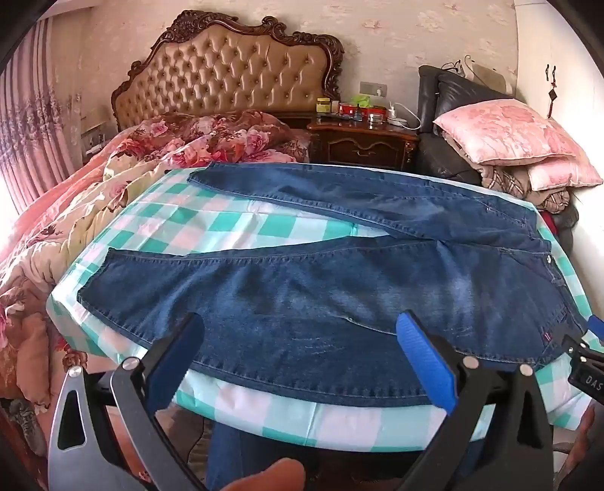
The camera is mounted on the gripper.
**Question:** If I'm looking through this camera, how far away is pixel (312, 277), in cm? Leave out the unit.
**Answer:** 32.3

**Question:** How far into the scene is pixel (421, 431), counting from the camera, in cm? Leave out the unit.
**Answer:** 16.3

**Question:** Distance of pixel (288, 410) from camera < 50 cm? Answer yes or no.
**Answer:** Yes

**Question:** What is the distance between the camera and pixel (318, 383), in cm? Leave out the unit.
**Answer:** 21.5

